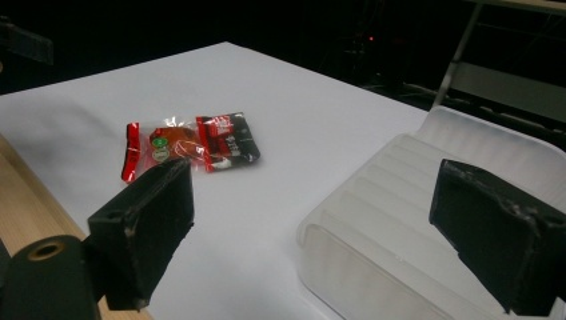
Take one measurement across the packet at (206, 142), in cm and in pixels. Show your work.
Actual span ~ 15.1 cm
Edges: (125, 153), (251, 137)
Span in the image = sqrt((251 - 125)**2 + (153 - 137)**2) = 127 px
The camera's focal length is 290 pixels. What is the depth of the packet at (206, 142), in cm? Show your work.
Depth = focal length * actual span / span in the image = 290 * 15.1 / 127 = 34.5 cm
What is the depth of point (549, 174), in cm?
25.4
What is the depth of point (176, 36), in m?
1.078
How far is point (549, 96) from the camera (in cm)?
136.1
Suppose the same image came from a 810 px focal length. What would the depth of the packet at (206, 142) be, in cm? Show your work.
Depth = focal length * actual span / span in the image = 810 * 15.1 / 127 = 96.3 cm
